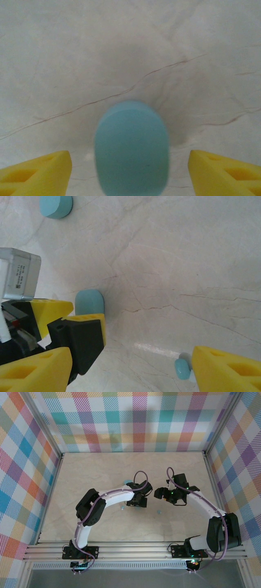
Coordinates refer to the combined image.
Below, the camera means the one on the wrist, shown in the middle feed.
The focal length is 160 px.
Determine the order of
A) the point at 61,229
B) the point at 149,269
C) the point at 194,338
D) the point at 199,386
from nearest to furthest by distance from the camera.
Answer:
the point at 199,386 → the point at 194,338 → the point at 149,269 → the point at 61,229

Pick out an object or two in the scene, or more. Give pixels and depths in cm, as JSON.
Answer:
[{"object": "case", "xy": [89, 301], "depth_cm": 22.3}]

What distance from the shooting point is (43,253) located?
0.312 m

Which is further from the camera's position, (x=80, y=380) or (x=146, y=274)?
(x=80, y=380)

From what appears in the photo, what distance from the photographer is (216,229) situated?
0.473 feet

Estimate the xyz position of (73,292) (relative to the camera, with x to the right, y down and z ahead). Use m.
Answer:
(-0.094, -0.004, 0.273)

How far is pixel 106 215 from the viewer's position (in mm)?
213

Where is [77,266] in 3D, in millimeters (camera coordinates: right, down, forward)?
(-83, -45, 258)

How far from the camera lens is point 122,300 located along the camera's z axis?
21.4cm

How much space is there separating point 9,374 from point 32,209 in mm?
350

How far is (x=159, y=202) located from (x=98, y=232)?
0.306 feet

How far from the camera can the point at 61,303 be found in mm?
226

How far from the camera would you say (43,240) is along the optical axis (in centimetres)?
30.7

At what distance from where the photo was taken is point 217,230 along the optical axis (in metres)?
0.144

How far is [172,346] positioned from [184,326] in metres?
0.029

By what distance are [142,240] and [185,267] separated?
60 mm

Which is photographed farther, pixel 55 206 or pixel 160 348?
pixel 55 206

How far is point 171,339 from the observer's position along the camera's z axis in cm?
18.1
